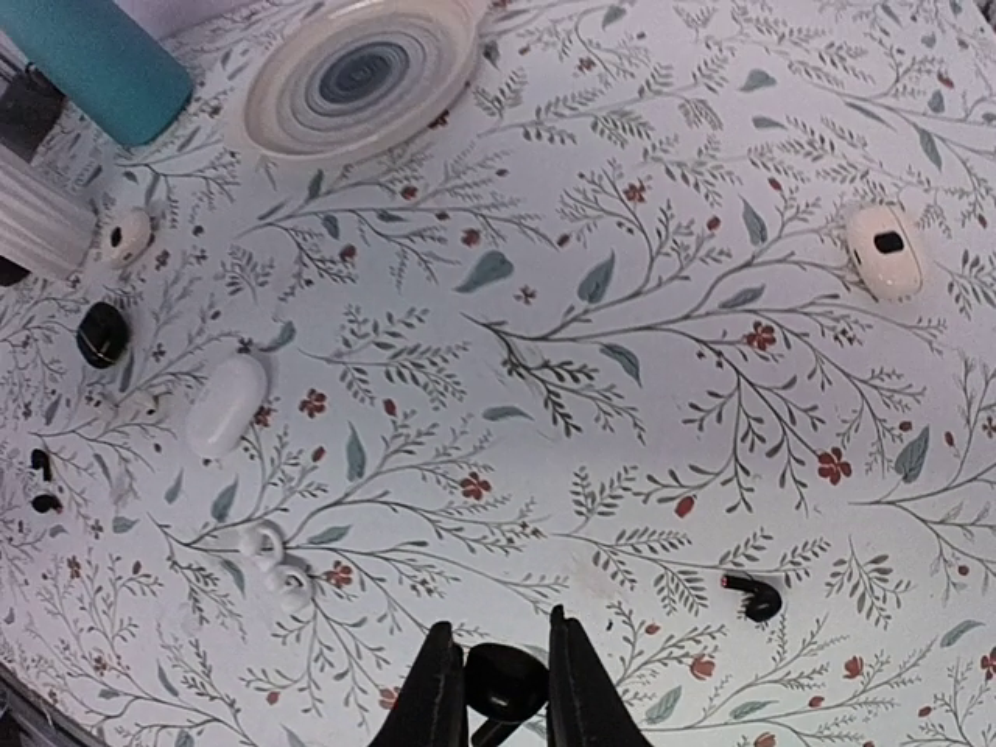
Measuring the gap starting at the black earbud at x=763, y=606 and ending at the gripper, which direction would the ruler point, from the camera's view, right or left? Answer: left
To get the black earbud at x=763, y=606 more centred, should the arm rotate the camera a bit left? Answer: no
